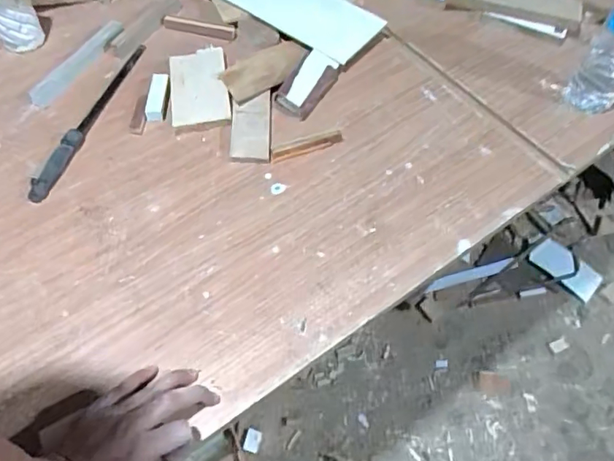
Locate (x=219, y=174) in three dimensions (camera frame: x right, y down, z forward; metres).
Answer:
(-0.115, -0.074, 0.683)

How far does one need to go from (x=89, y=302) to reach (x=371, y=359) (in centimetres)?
87.7

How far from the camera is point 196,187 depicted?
66.5 cm

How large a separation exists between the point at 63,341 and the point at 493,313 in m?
1.126

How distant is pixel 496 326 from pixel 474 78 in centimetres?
79.2

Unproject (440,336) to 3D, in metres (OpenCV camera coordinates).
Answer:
(0.336, 0.266, 1.358)

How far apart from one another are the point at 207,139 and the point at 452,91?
1.203 ft

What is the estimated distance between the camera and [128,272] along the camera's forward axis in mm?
602

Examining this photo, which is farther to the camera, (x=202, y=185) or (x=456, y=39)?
(x=456, y=39)

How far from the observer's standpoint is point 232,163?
69.2cm

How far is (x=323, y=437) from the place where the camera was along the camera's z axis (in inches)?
48.09

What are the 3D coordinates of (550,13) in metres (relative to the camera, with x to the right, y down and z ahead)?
(0.392, -0.350, 0.851)

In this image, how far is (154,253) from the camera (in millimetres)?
618

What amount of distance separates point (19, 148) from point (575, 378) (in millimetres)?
1300

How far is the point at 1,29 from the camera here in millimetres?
773

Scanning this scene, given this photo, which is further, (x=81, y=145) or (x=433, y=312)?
(x=433, y=312)

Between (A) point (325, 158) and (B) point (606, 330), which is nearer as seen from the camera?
(A) point (325, 158)

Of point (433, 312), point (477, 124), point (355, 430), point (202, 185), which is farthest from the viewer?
point (433, 312)

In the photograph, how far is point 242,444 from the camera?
3.887ft

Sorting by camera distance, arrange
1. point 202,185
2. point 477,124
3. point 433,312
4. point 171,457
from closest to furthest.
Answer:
1. point 171,457
2. point 202,185
3. point 477,124
4. point 433,312

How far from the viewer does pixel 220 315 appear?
1.900 ft

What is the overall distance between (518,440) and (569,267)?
507 mm

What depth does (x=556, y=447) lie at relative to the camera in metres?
1.238
